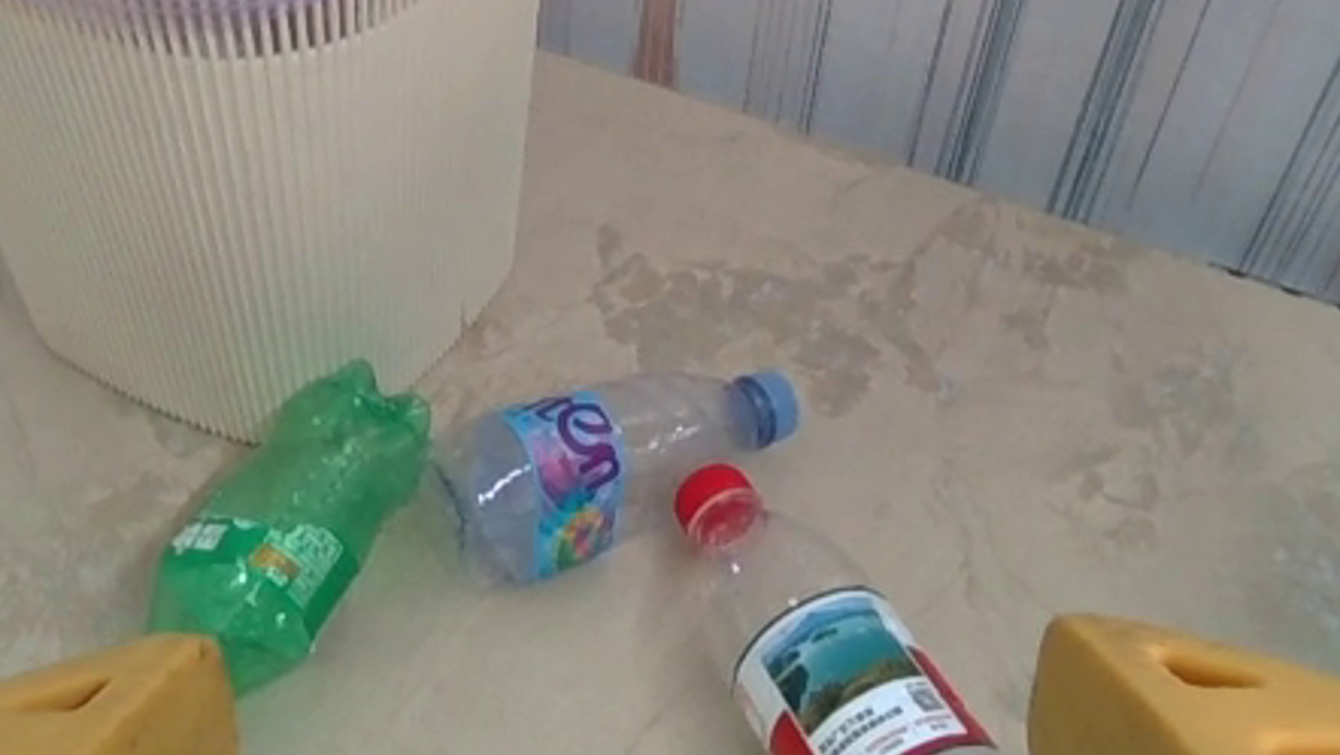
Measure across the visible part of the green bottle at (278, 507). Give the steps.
Real span ≈ 5.7 cm
Edges: (233, 473), (359, 568)
Span in pixels = √((359 − 233)² + (568 − 473)²) = 158 px
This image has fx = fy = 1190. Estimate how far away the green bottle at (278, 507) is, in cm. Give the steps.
Distance = focal length × real span ÷ span in pixels = 1190 × 5.7 ÷ 158 = 42.9 cm
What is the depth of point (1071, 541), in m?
0.497
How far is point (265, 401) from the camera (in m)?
0.491
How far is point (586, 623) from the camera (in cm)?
45.3
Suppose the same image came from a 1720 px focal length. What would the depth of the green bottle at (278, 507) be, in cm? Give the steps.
Distance = focal length × real span ÷ span in pixels = 1720 × 5.7 ÷ 158 = 62.1 cm
